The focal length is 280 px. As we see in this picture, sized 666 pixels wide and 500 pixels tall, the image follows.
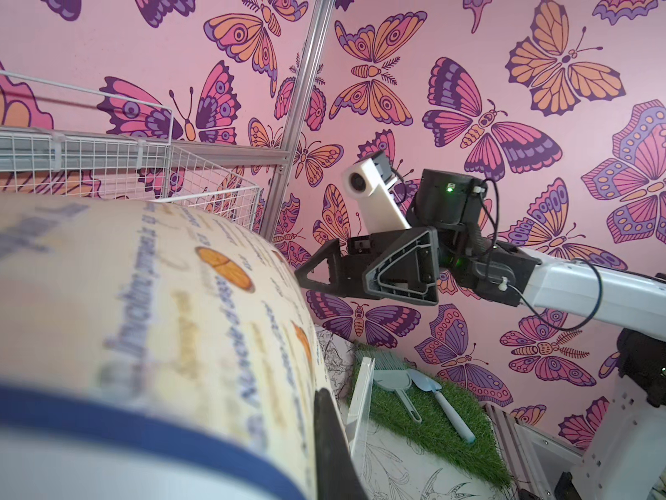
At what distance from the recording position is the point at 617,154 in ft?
1.92

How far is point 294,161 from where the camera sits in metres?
0.76

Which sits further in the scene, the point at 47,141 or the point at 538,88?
the point at 538,88

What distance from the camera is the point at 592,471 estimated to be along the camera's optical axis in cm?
44.2

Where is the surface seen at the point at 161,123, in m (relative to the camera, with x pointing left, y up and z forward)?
(0.248, 0.171, 0.385)

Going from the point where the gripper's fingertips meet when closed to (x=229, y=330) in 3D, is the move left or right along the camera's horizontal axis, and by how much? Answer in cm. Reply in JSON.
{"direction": "left", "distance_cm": 1.7}

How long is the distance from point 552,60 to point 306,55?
50.8cm

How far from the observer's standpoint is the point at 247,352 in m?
0.06

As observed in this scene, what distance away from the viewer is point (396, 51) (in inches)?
25.21

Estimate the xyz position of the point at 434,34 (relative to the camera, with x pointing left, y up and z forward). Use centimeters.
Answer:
(-21.7, 43.5, 61.5)

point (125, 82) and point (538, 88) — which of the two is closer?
point (125, 82)

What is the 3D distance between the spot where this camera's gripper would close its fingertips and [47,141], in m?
0.32

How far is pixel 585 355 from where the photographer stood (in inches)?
26.79

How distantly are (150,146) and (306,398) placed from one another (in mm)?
378

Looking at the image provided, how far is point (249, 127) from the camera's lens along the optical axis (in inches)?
22.74

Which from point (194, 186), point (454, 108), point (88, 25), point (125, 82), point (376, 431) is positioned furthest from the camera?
point (454, 108)

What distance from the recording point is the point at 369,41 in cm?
64.9

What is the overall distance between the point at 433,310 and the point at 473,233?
452mm

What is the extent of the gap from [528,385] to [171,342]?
898 mm

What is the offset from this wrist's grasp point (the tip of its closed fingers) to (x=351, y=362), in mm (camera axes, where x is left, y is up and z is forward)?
(-50, -224, 644)

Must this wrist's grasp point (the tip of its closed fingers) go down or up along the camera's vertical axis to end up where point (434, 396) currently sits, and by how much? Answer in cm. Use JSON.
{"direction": "down", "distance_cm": 27.6}

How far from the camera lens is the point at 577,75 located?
1.877 feet

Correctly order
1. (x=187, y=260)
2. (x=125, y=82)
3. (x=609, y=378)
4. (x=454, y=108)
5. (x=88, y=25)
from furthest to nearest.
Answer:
(x=609, y=378) > (x=454, y=108) > (x=125, y=82) > (x=88, y=25) > (x=187, y=260)

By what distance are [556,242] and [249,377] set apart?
0.77 metres

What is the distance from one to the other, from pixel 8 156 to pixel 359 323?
747 millimetres

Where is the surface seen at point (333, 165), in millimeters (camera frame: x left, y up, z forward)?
(3, 209, 738)
